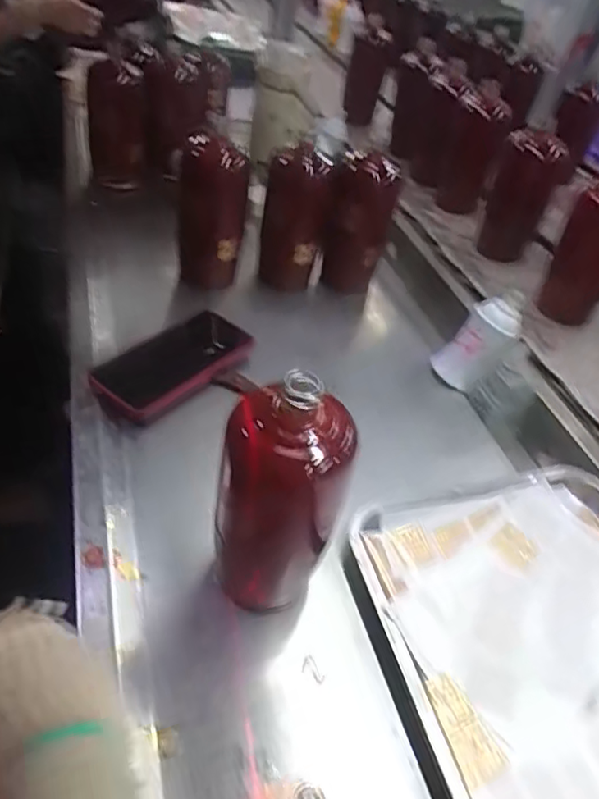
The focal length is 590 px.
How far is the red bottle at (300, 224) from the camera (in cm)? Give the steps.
Edges: (306, 139), (285, 291)
Actual size ≈ 19.6 cm
Apparent size = √((306 − 285)² + (291 − 139)²) = 153 px
Distance from the camera = focal length × actual size ÷ apparent size = 590 × 19.6 ÷ 153 = 75.6 cm
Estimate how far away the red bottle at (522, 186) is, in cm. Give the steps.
Edges: (545, 130), (495, 261)
Actual size ≈ 20.0 cm
Apparent size = √((545 − 495)² + (261 − 130)²) = 140 px
Distance from the camera = focal length × actual size ÷ apparent size = 590 × 20.0 ÷ 140 = 84.3 cm
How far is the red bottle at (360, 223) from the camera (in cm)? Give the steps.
Edges: (376, 150), (340, 294)
Actual size ≈ 19.5 cm
Apparent size = √((376 − 340)² + (294 − 150)²) = 148 px
Distance from the camera = focal length × actual size ÷ apparent size = 590 × 19.5 ÷ 148 = 77.7 cm
